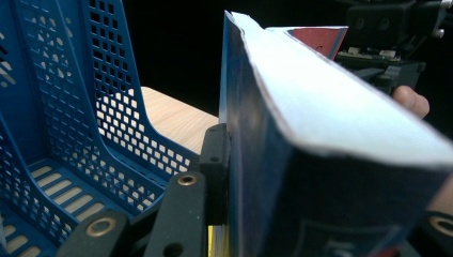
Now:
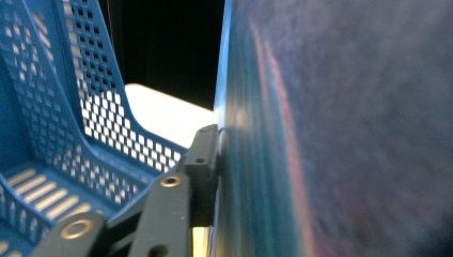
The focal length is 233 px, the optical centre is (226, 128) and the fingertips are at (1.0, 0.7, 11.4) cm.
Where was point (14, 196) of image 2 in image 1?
[39, 190]
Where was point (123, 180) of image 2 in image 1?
[136, 181]
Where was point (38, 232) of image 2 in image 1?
[59, 228]
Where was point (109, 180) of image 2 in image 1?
[123, 180]
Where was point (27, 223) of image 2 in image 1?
[48, 218]
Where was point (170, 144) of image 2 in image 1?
[182, 148]
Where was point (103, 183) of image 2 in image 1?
[117, 183]
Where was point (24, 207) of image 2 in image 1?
[47, 202]
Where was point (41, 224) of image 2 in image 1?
[62, 220]
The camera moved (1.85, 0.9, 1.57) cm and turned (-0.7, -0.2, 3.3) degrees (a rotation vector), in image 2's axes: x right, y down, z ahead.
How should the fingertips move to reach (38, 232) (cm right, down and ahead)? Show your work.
Same point in image 1: (59, 228)
Lens distortion: small
Without the rotation = (59, 228) rotated by (0.7, 0.2, -3.3) degrees = (67, 234)
Shift in x = 67 − 38 = 29 px
Pixels from centre = 67 − 226 = -159 px
Depth = (focal length × move right − pixels from centre × move ahead) / shift = (233 × 1.85 − (-159) × 1.57) / 29 = (431.05 − (-249.63)) / 29 = 680.68 / 29 = 23.5 cm
Right of the camera ≈ -19.2 cm
Down from the camera ≈ 10.6 cm
Offset = (right, down, depth) − fingertips = (-19.2, 10.6, 23.5) − (1.0, 0.7, 11.4) = (-20.2, 9.9, 12.1) cm
Would the fingertips close on that exact spot? no
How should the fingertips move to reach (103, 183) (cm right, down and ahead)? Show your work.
Same point in image 1: (117, 183)
Lens distortion: small
Without the rotation = (117, 183) rotated by (0.7, 0.2, -3.3) degrees = (122, 186)
Shift in x = 122 − 103 = 19 px
Pixels from centre = 122 − 226 = -104 px
Depth = (focal length × move right − pixels from centre × move ahead) / shift = (233 × 1.85 − (-104) × 1.57) / 19 = (431.05 − (-163.28)) / 19 = 594.33 / 19 = 31.3 cm
Right of the camera ≈ -16.8 cm
Down from the camera ≈ 7.5 cm
Offset = (right, down, depth) − fingertips = (-16.8, 7.5, 31.3) − (1.0, 0.7, 11.4) = (-17.8, 6.8, 19.9) cm
Would the fingertips close on that exact spot? no
